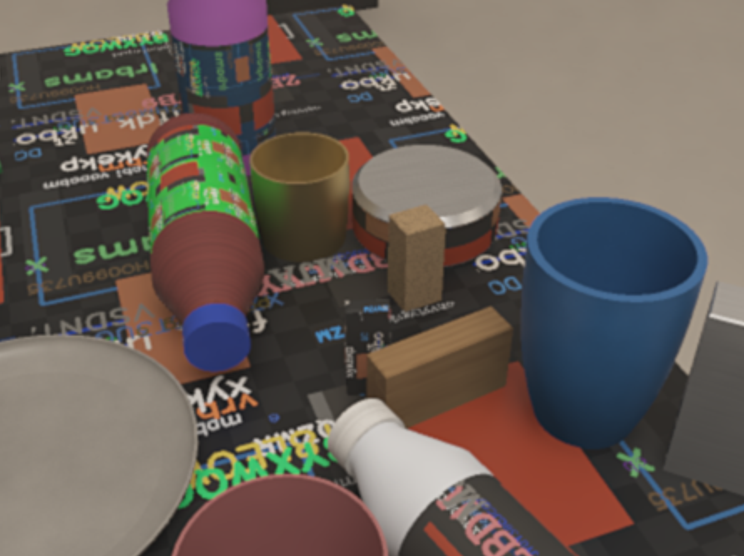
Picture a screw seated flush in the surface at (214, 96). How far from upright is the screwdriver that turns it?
90 deg
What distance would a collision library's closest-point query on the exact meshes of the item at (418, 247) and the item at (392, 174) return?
6 millimeters
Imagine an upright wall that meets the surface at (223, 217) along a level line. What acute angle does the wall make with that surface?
67 deg
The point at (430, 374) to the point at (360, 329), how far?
37 millimeters
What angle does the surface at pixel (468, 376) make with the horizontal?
90 deg
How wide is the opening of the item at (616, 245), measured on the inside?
62 millimeters
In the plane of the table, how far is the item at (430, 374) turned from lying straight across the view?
29 deg
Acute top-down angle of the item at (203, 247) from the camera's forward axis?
12 deg
